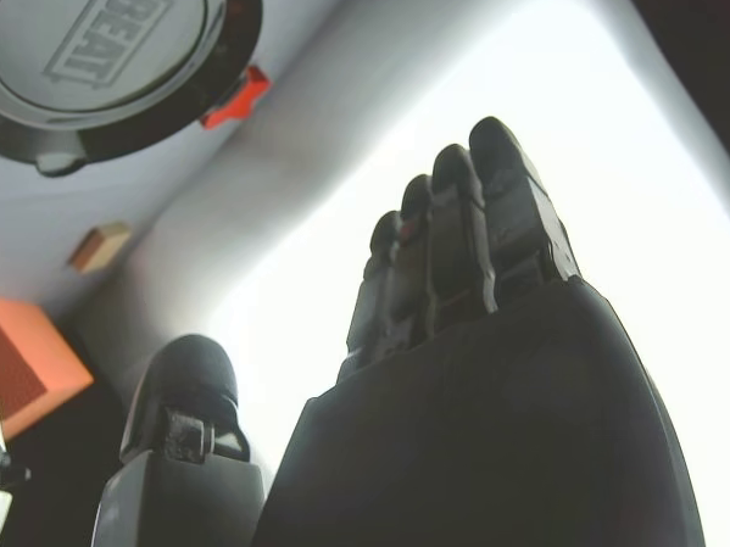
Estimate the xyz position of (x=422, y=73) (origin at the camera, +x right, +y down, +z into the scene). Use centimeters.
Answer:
(4.7, -16.4, 33.3)

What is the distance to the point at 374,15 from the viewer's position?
0.324m

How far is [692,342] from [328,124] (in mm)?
386

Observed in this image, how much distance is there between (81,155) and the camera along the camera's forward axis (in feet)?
0.809

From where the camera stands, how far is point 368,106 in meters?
0.353

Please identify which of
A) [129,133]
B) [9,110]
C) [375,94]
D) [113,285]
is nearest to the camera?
[9,110]

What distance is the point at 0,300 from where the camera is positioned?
36.5 centimetres

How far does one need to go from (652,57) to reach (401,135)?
0.196 meters

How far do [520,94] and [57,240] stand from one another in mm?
401

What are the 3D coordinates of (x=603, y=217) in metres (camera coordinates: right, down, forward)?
(0.205, -0.048, 0.338)

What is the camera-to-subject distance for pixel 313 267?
0.427m

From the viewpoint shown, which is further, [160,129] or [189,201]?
[189,201]

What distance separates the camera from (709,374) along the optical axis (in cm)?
35.2

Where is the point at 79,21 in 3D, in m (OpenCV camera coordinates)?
(-0.133, -0.117, 0.192)

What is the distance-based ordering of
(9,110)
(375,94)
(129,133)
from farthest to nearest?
(375,94) → (129,133) → (9,110)

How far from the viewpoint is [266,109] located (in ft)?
1.230

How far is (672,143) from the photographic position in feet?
0.989

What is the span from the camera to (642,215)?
12.90 inches

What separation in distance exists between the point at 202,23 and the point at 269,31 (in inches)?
2.57

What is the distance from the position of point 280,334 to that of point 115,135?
26.4cm

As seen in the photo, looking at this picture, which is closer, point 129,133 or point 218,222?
point 129,133

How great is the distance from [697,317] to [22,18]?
0.493 m

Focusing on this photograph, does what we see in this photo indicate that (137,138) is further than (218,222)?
No
